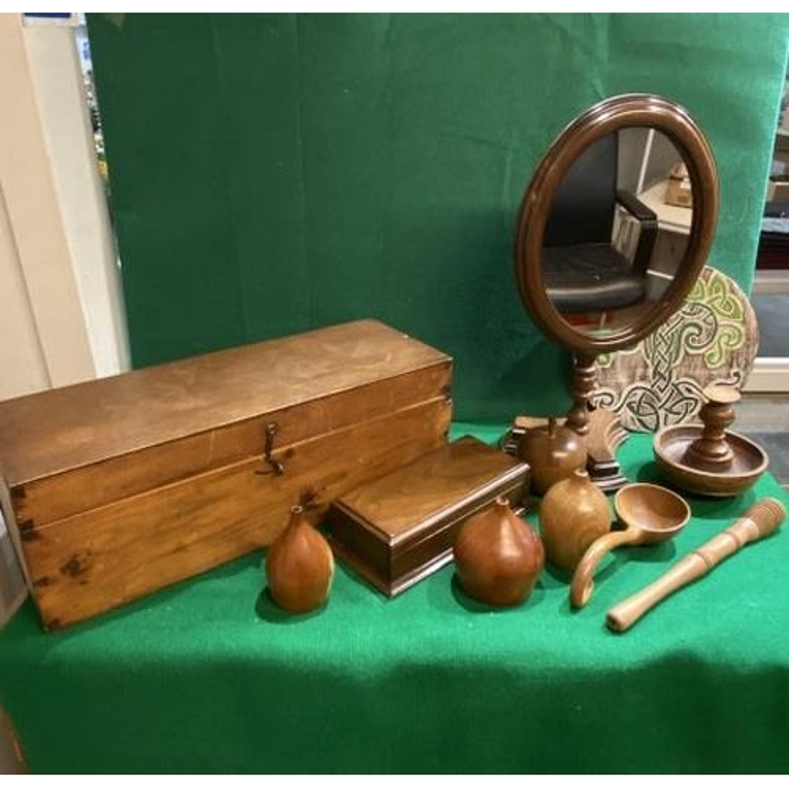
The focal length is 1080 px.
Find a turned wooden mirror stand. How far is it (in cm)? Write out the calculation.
Location: (613, 245)
Endpoints: (590, 475), (644, 93)
Size in pixels = √((644 - 590)² + (475 - 93)²) = 386 px
Physical size ≈ 41.5 cm
Depth = focal length · physical size / size in pixels = 1080 · 41.5 / 386 = 116.1 cm
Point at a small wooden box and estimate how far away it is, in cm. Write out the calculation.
Location: (420, 512)
Endpoints: (341, 559), (510, 456)
Size in pixels = √((510 - 341)² + (559 - 456)²) = 198 px
Physical size ≈ 20.5 cm
Depth = focal length · physical size / size in pixels = 1080 · 20.5 / 198 = 111.8 cm
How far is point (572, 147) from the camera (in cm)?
106.7
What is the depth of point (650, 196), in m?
1.174
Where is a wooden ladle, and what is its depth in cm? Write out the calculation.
Location: (639, 529)
Endpoints: (570, 589), (674, 493)
Size in pixels = √((674 - 570)² + (589 - 493)²) = 142 px
Physical size ≈ 15.2 cm
Depth = focal length · physical size / size in pixels = 1080 · 15.2 / 142 = 115.6 cm
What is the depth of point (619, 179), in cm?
114.4
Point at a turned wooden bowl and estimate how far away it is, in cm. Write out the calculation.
Location: (702, 471)
Endpoints: (654, 450), (762, 472)
Size in pixels = √((762 - 654)² + (472 - 450)²) = 110 px
Physical size ≈ 12.4 cm
Depth = focal length · physical size / size in pixels = 1080 · 12.4 / 110 = 121.7 cm
